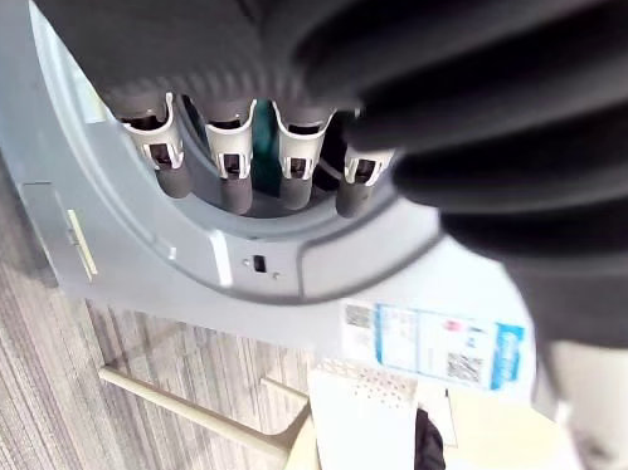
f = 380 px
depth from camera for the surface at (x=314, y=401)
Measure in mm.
Around 519 mm.
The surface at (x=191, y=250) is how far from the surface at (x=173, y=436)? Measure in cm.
Around 69.2 cm.
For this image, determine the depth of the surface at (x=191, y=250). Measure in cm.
Around 44.1 cm.
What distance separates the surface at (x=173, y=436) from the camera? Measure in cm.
Around 90.3 cm.
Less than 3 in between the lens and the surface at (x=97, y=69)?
No.
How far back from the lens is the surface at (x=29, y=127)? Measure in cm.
Around 50.2 cm.
